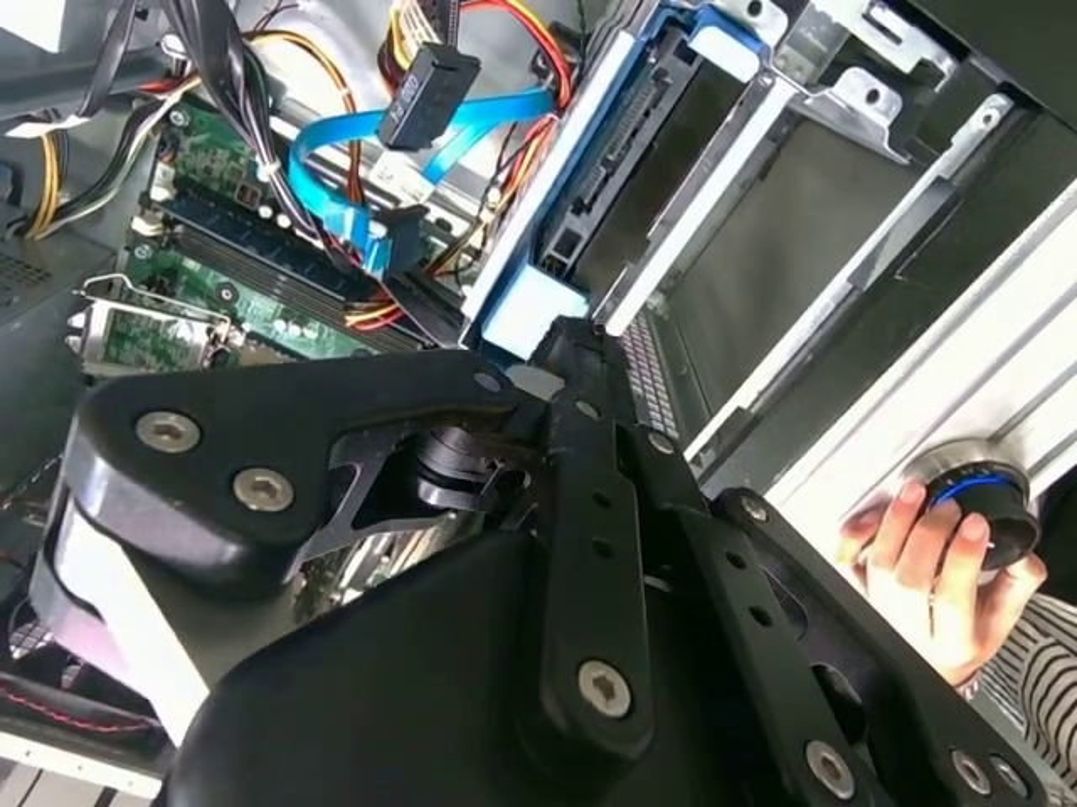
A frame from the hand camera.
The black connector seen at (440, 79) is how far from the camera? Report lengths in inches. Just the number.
5.4
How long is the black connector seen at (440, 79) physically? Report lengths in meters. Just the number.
0.024
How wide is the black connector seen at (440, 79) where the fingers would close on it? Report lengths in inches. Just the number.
0.5
